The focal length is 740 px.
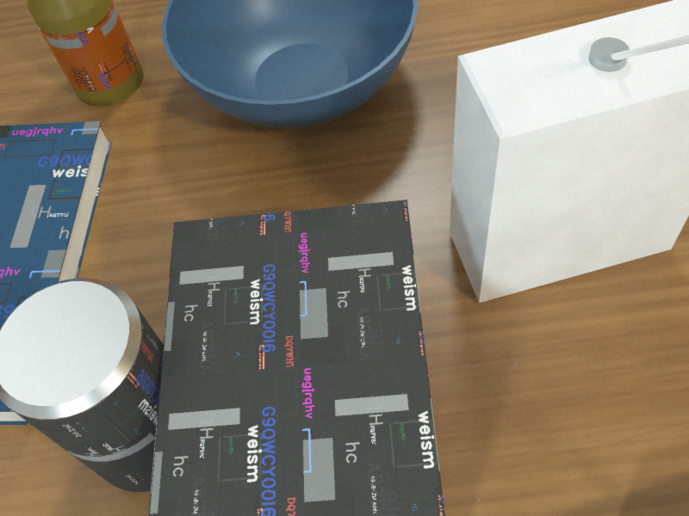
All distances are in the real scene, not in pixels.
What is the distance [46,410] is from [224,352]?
0.251ft

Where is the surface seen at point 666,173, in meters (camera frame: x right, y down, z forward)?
(0.161, -0.043, 0.371)

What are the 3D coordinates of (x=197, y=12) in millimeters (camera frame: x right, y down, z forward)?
(-106, -178, 536)

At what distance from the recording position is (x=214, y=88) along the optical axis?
524mm

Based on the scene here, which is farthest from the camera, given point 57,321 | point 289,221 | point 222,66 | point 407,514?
point 222,66

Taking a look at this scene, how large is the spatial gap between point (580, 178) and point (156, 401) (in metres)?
0.224

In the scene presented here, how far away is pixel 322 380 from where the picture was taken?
320 millimetres

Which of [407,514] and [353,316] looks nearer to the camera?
[407,514]

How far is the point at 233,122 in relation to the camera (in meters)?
0.535

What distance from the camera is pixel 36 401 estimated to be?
298mm

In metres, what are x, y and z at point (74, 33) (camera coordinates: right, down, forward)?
(-0.182, -0.151, 0.498)

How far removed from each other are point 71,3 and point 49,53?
0.401ft

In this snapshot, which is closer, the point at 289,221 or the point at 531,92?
the point at 531,92

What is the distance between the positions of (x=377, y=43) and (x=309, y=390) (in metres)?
0.310

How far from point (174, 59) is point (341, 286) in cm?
22.5

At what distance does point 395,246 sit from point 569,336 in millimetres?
135

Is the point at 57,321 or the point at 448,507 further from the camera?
the point at 448,507

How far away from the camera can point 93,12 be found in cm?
49.4

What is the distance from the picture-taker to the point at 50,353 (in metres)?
0.309

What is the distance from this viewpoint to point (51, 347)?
310mm

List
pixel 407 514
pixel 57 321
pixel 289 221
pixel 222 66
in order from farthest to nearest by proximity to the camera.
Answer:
pixel 222 66
pixel 289 221
pixel 57 321
pixel 407 514

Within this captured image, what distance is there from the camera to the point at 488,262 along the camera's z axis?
40.0 cm

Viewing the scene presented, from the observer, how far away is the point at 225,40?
55.3 centimetres
